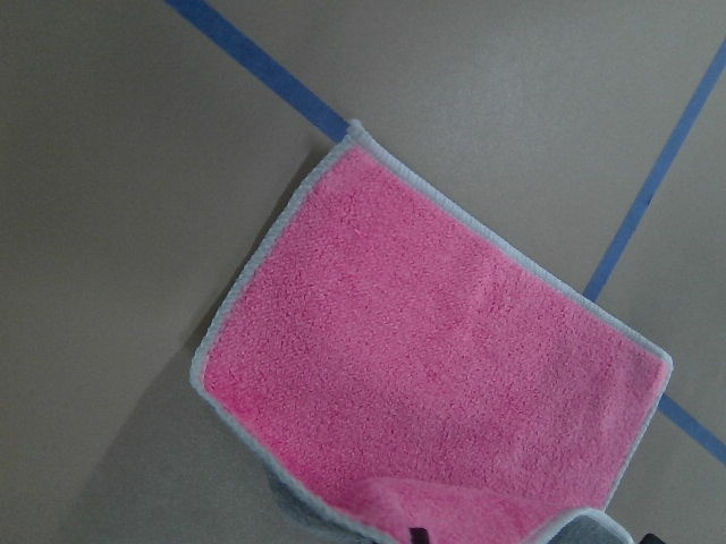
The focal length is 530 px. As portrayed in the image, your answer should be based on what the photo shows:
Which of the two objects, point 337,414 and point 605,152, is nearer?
point 337,414

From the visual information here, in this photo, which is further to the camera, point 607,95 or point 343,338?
point 607,95

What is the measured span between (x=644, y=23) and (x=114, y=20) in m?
0.257

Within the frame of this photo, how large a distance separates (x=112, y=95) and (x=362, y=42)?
10.2cm

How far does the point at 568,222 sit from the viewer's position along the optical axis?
27.1 centimetres

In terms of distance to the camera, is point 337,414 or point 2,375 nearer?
point 2,375

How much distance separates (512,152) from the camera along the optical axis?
0.255 m

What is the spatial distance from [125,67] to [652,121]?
26.1cm

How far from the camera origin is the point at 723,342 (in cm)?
32.3

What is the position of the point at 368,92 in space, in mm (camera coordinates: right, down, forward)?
(2, -78, 226)

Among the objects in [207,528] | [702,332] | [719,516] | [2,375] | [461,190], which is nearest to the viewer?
[2,375]

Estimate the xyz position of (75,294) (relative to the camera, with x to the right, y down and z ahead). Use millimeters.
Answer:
(-106, 7, 194)

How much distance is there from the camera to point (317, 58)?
0.217 m

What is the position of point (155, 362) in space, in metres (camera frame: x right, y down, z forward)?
(-0.081, 0.034, 0.206)

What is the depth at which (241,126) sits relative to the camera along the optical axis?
20.9 centimetres

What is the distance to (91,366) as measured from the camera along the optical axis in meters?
0.198

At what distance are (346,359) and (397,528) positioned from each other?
70 millimetres

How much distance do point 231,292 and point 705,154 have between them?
10.85 inches

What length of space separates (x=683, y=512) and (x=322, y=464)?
24.6 cm

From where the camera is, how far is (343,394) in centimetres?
23.1

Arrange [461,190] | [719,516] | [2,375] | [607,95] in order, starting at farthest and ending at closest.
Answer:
1. [719,516]
2. [607,95]
3. [461,190]
4. [2,375]

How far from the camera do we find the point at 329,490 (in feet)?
0.760

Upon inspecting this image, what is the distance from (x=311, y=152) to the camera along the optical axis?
8.65 inches
